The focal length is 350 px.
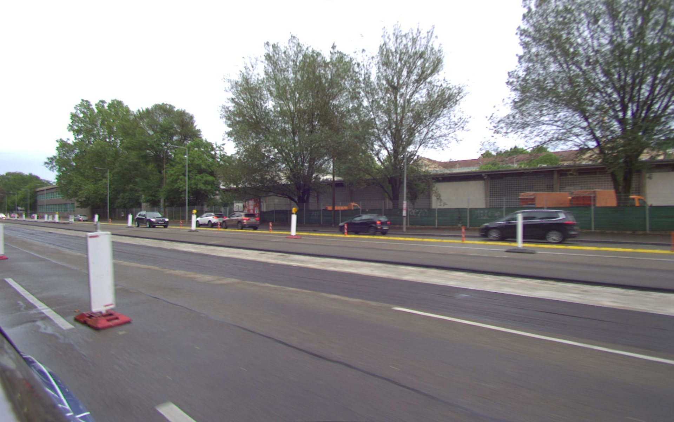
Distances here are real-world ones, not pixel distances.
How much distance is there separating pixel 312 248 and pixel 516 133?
1577cm

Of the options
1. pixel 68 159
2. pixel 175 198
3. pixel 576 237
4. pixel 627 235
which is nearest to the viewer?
pixel 576 237

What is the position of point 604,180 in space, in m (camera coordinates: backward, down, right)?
(-29.44, -2.36, 22.92)

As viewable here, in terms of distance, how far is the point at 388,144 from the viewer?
30.2 m

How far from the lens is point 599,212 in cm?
2103

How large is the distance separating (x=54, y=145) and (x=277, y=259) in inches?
3616

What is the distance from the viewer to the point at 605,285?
678 cm

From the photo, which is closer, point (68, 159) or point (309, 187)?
point (309, 187)

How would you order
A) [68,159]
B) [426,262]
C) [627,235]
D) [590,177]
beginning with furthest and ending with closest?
[68,159] > [590,177] > [627,235] > [426,262]

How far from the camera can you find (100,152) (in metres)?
72.7

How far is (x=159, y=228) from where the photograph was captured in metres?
35.7

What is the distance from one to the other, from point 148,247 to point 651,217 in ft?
89.8

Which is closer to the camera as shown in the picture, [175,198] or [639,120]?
[639,120]

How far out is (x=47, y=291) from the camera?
763 cm

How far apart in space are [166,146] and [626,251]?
6575 cm

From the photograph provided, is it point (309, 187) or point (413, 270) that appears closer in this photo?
point (413, 270)

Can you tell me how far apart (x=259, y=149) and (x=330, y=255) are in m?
22.2

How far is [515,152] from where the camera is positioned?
23.0 metres

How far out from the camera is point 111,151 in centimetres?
7861

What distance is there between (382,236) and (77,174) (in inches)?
3294

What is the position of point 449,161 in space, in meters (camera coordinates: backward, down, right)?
(-27.01, -3.64, 9.05)

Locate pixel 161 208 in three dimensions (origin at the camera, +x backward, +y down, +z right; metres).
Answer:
(-63.13, -0.34, -30.67)

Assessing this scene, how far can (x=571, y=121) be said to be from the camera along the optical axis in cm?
2185
